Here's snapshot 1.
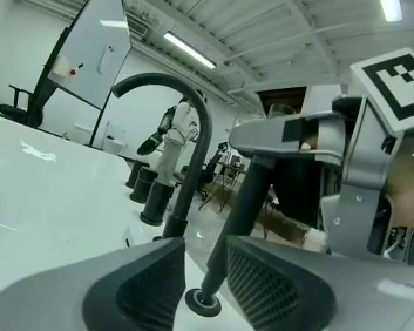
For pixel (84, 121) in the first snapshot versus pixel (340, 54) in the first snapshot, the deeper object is pixel (84, 121) in the first snapshot.
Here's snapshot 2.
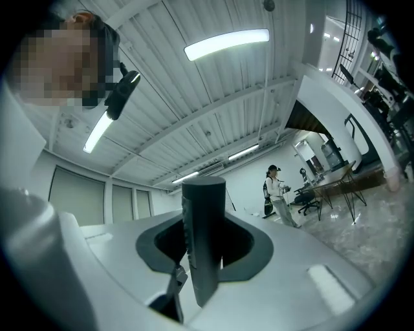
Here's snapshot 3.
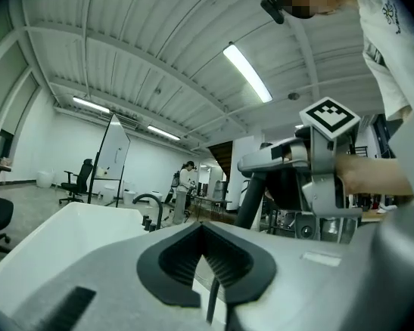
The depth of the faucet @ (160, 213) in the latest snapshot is 68 cm.
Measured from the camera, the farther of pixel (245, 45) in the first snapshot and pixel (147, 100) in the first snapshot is pixel (147, 100) in the first snapshot.
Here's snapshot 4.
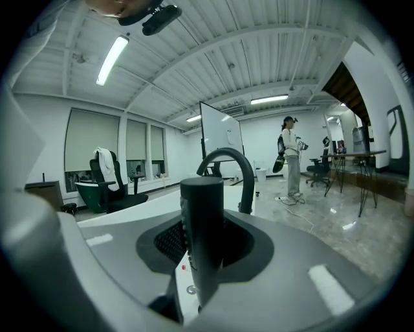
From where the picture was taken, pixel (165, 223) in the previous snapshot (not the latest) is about 250 cm away.
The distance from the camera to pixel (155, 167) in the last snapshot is 387 cm.
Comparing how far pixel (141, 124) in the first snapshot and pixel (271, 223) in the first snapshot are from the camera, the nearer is pixel (271, 223) in the first snapshot.
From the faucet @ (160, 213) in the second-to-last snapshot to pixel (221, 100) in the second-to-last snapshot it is 264 cm.
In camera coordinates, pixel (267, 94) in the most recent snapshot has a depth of 257 cm.
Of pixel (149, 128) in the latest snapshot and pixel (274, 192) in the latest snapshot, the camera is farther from pixel (149, 128) in the latest snapshot.
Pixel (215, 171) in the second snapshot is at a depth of 430 cm.
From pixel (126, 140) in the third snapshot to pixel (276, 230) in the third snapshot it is 388 cm.
